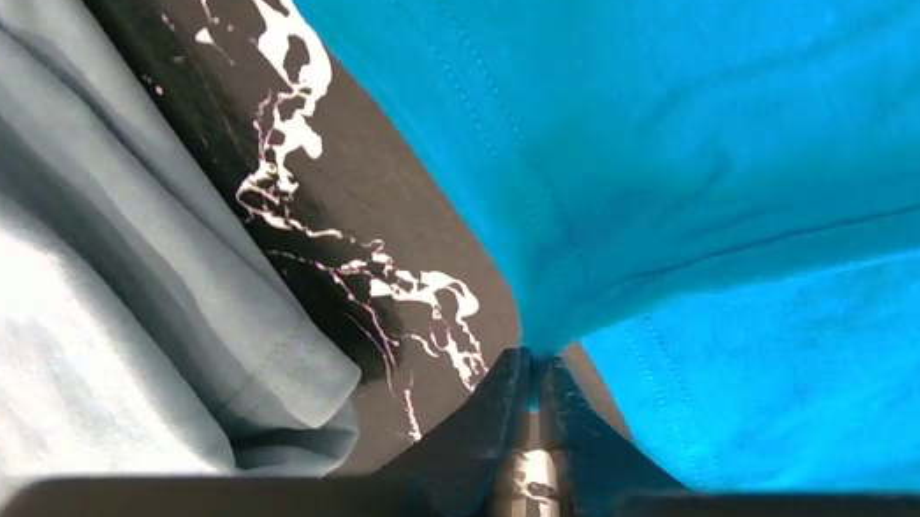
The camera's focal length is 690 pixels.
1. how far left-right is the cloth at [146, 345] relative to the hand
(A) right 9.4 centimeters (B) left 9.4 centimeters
B
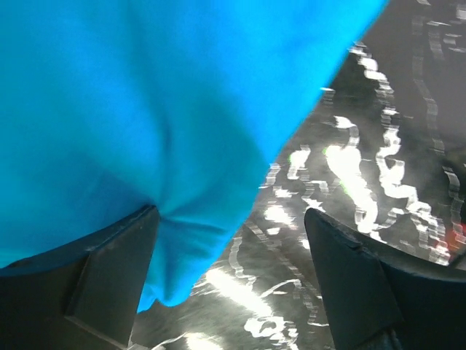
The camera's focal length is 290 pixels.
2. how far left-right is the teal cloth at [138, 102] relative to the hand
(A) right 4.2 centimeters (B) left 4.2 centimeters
B
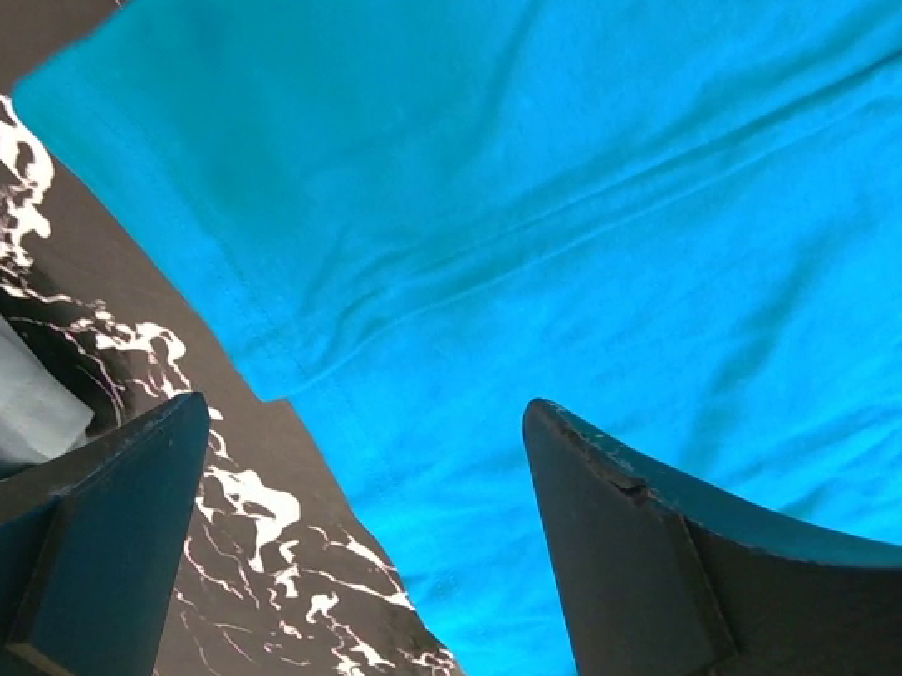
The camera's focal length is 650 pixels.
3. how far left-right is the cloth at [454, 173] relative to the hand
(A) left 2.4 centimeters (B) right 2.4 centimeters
B
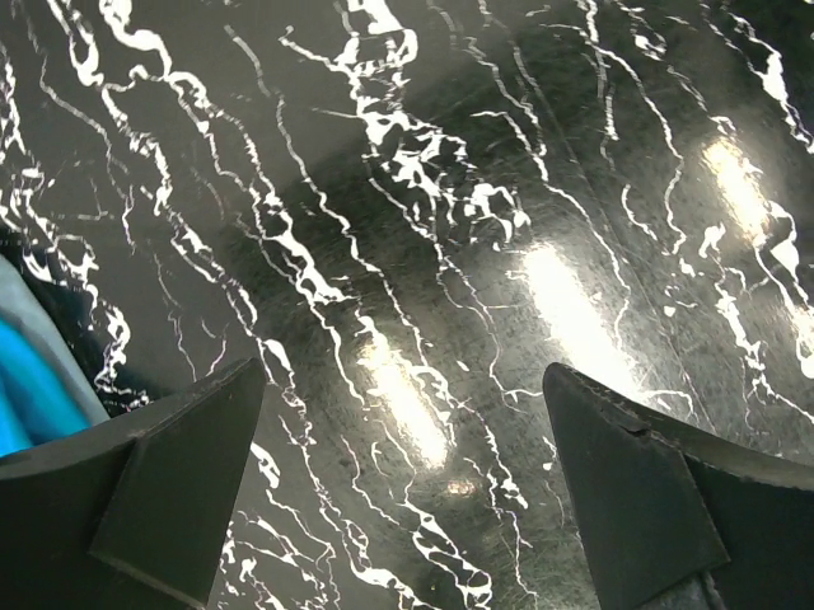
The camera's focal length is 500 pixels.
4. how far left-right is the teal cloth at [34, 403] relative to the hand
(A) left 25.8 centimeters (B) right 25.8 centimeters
A
